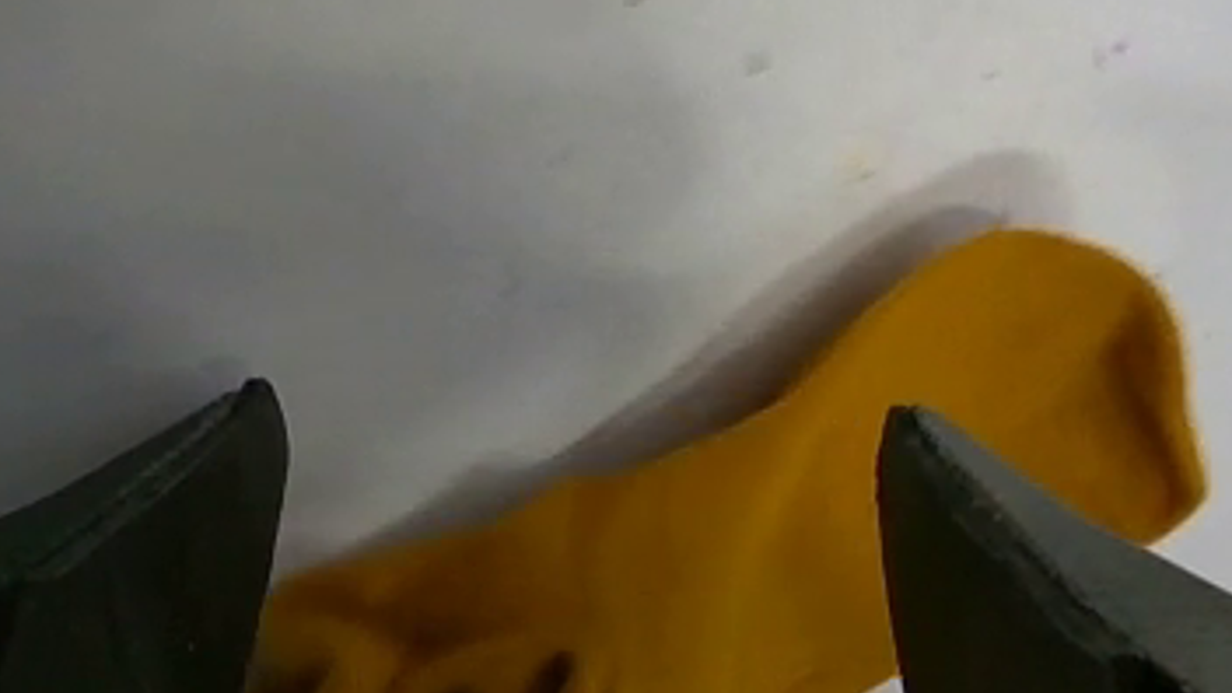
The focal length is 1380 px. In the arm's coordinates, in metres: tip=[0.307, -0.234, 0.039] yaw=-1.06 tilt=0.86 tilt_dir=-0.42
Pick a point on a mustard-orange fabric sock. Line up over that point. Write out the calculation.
Mustard-orange fabric sock: pixel (701, 589)
Going straight down, the gripper lands at: (423, 341)
Gap right in the image ≈ 0.035 m
Gap up in the image ≈ -0.047 m
Image right, in the arm's axes = (cos(yaw), sin(yaw)) = (cos(-1.06), sin(-1.06)) = (0.489, -0.872)
Image up, in the arm's axes = (-sin(yaw), cos(yaw)) = (0.872, 0.489)
Move = gap right · image right + gap up · image up = 0.035 · (0.489, -0.872) + (-0.047) · (0.872, 0.489) = (-0.024, -0.054) m
Target = tip + move = (0.307, -0.234) + (-0.024, -0.054) = (0.283, -0.288) m
Length of the move = √((-0.024)² + (-0.054)²) = 0.059 m
Lined up before moving (within 0.02 m)? 0.059 ≥ 0.02, so no
